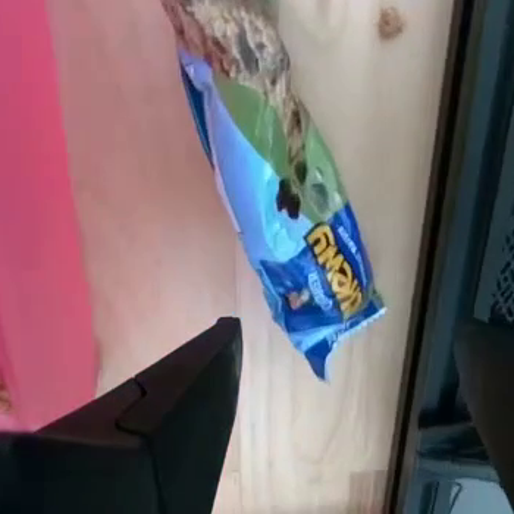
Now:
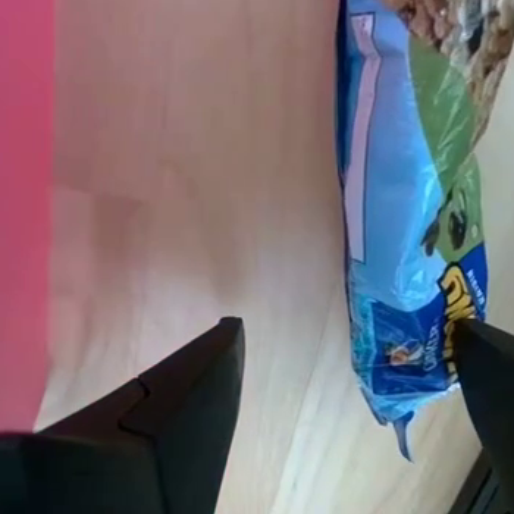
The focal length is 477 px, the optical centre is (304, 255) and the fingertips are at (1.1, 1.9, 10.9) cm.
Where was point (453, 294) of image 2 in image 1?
[319, 246]
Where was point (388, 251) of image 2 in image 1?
[252, 220]
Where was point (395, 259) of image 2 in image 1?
[259, 224]
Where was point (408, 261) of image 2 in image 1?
[269, 224]
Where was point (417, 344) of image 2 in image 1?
[303, 288]
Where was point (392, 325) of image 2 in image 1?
[280, 276]
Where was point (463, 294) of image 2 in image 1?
[329, 245]
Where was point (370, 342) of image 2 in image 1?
[274, 295]
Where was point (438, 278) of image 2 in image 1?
[304, 235]
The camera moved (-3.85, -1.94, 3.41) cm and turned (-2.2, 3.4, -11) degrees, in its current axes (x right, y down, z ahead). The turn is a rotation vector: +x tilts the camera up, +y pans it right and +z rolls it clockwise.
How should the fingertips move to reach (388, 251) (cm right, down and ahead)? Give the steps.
Same point in image 1: (252, 220)
Lens distortion: small
Corrected for the turn = (252, 220) rotated by (2.2, -3.4, 11) degrees = (233, 189)
Disparity in x = 233 - 388 = -155 px
Pixels from centre = 233 - 304 = -71 px
Depth = (focal length * move right - pixels from centre * move ahead) / disparity = (477 * (-3.85) - (-71) * 3.41) / (-155) = (-1836.45 - (-242.11)) / (-155) = -1594.34 / (-155) = 10.3 cm
Right of the camera = (x - centre x) * depth / focal length = (388 - 304) * 10.3 / 477 = 1.8 cm
Down from the camera = (y - centre y) * depth / focal length = (251 - 255) * 10.3 / 477 = -0.1 cm
Offset = (right, down, depth) - fingertips = (1.8, -0.1, 10.3) - (1.1, 1.9, 10.9) = (0.7, -2.0, -0.6) cm
Would closing now pinch that exact spot? no
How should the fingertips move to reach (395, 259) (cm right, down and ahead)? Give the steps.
Same point in image 1: (259, 224)
Lens distortion: small
Corrected for the turn = (259, 224) rotated by (2.2, -3.4, 11) degrees = (239, 195)
Disparity in x = 239 - 395 = -156 px
Pixels from centre = 239 - 304 = -65 px
Depth = (focal length * move right - pixels from centre * move ahead) / disparity = (477 * (-3.85) - (-65) * 3.41) / (-156) = (-1836.45 - (-221.65)) / (-156) = -1614.8 / (-156) = 10.4 cm
Right of the camera = (x - centre x) * depth / focal length = (395 - 304) * 10.4 / 477 = 2.0 cm
Down from the camera = (y - centre y) * depth / focal length = (259 - 255) * 10.4 / 477 = 0.1 cm
Offset = (right, down, depth) - fingertips = (2.0, 0.1, 10.4) - (1.1, 1.9, 10.9) = (0.9, -1.8, -0.5) cm
Would closing now pinch that exact spot? no
